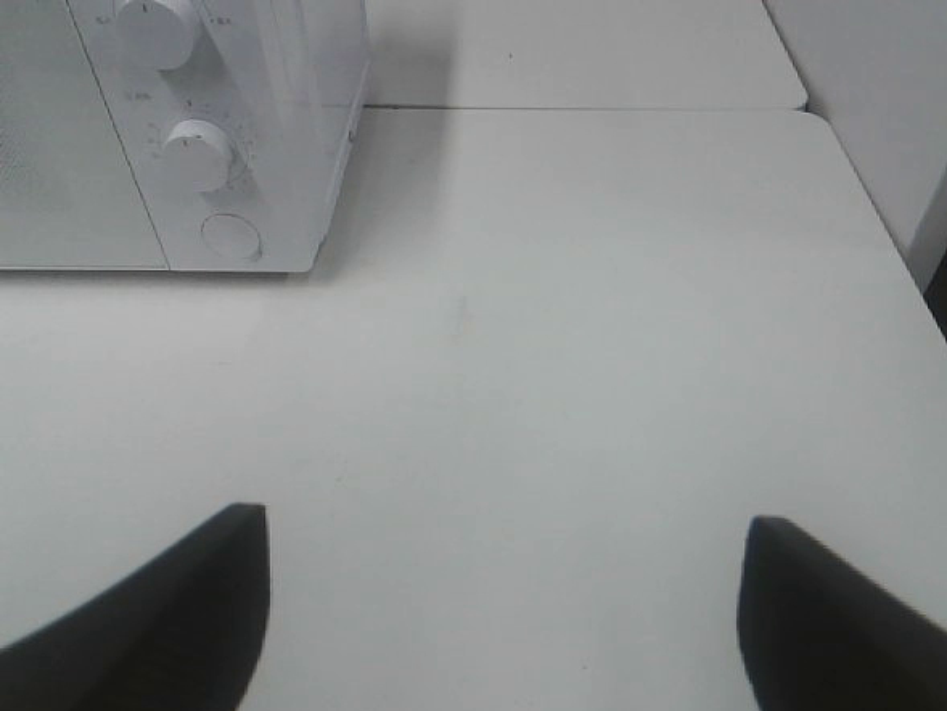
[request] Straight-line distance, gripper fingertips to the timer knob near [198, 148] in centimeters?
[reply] 39.3 cm
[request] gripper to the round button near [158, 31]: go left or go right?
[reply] Left
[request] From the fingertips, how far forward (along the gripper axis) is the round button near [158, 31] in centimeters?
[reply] 32.8 cm
